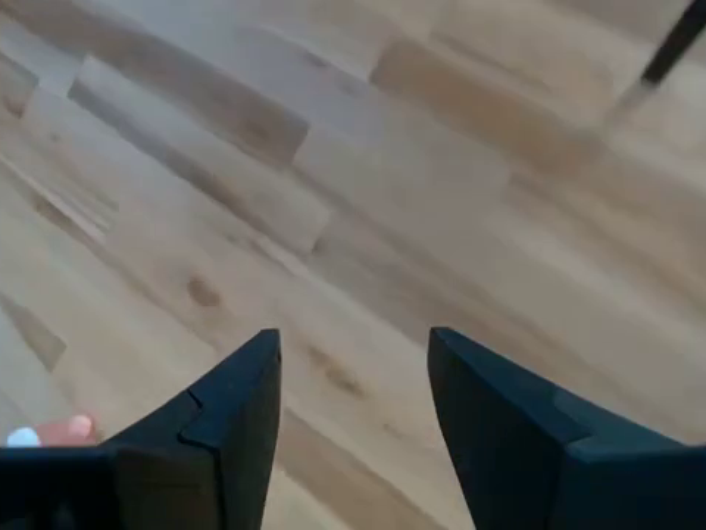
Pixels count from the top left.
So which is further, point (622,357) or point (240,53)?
point (240,53)

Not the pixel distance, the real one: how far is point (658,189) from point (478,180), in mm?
99

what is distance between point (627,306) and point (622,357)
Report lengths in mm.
29

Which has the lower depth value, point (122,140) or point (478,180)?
point (478,180)

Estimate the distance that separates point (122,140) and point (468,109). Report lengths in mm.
279

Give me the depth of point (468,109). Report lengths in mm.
315

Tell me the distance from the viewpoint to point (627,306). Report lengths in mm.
288

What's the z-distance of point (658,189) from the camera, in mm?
286

